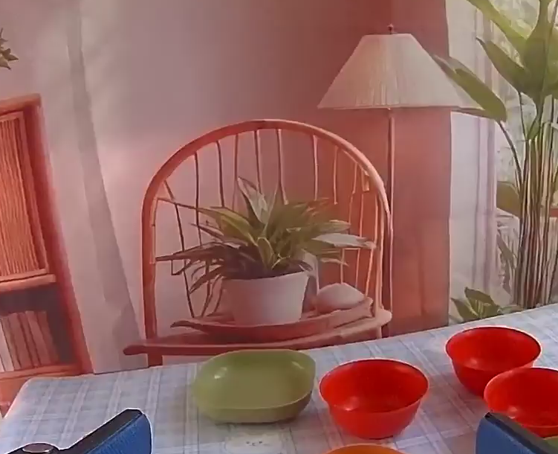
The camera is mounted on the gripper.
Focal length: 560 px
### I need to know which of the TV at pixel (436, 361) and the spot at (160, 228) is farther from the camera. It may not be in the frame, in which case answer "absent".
absent

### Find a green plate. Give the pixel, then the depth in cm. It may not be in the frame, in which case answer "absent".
(255, 385), 66 cm

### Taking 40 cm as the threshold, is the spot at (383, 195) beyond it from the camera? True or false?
True

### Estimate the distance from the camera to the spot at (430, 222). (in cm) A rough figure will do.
Roughly 92 cm

